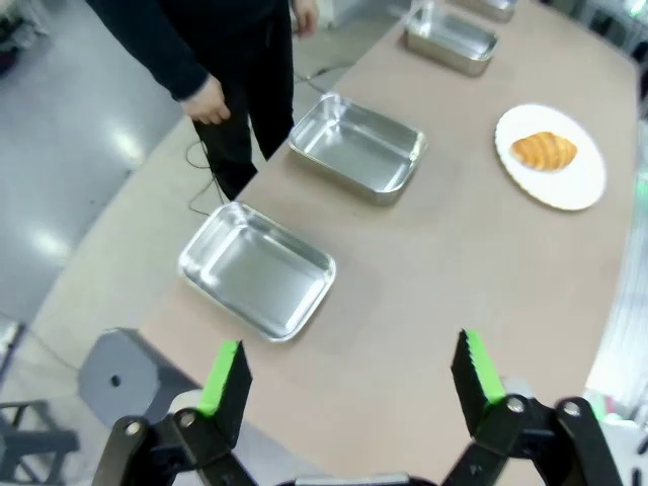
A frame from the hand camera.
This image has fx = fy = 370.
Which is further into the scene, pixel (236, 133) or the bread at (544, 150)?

Pixel (236, 133)

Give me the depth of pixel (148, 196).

Around 162.8 centimeters

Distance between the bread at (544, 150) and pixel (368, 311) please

Around 39.2 centimeters

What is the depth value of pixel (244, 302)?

Around 48.5 centimeters

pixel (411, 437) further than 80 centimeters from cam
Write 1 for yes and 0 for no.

0

